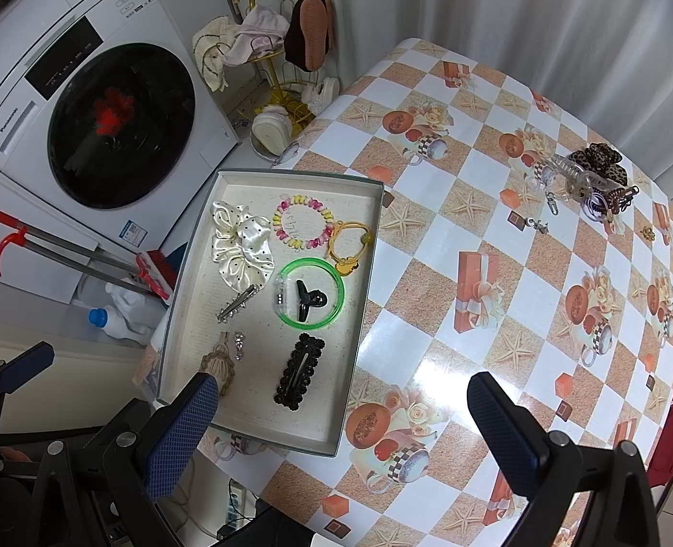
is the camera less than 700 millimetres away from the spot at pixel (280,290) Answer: Yep
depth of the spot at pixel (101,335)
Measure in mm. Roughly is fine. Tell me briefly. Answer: Approximately 700 millimetres.
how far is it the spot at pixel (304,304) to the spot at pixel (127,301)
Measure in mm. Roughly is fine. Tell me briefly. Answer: It's about 751 millimetres.
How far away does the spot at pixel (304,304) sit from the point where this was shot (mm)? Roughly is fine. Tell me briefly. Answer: I'd estimate 305 millimetres.
